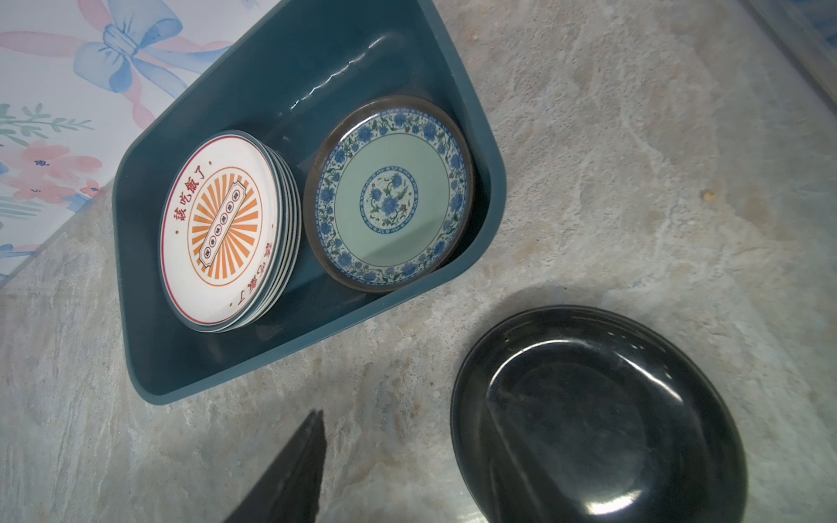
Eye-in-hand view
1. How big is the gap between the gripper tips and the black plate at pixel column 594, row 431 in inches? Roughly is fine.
6 inches
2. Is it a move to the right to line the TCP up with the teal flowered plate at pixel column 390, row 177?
no
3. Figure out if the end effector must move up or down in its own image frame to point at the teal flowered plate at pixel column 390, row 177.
up
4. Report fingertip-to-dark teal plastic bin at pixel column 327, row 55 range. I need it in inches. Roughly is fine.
12 inches
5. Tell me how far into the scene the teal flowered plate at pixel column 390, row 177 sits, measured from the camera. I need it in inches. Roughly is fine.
10 inches
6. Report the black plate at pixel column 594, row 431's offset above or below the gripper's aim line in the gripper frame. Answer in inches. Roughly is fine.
down 3 inches
